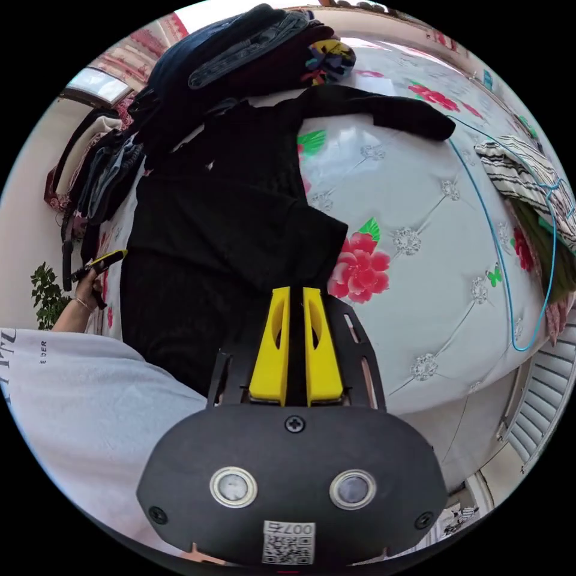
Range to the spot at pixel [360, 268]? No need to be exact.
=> Approximately 8 in
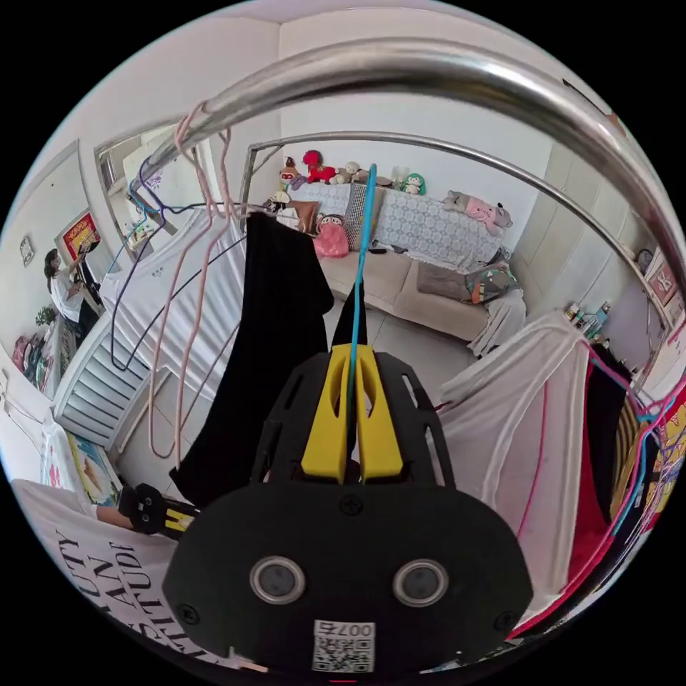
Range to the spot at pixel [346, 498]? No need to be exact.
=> Approximately 2 in
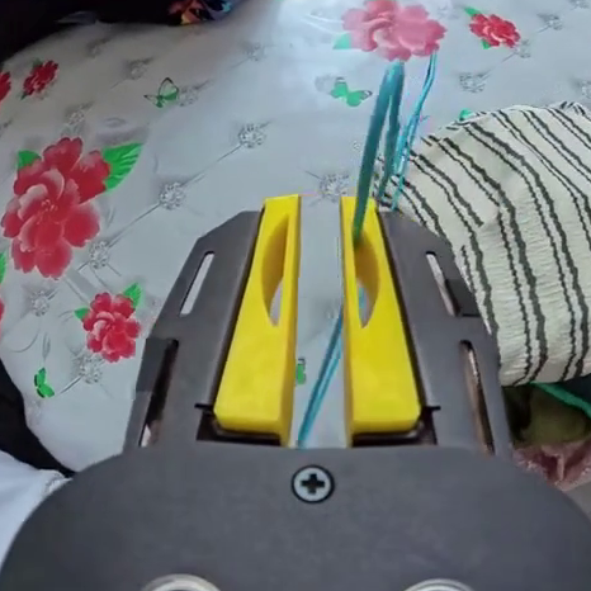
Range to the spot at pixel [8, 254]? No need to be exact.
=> Approximately 18 in
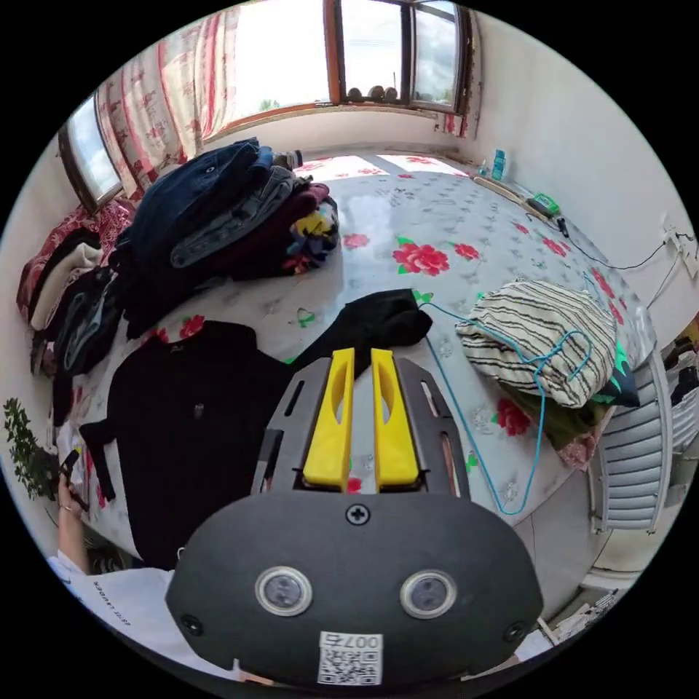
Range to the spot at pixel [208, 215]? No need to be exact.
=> Approximately 12 in
